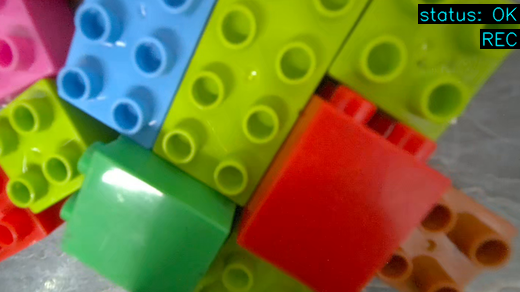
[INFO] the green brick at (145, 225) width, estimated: 4 centimeters
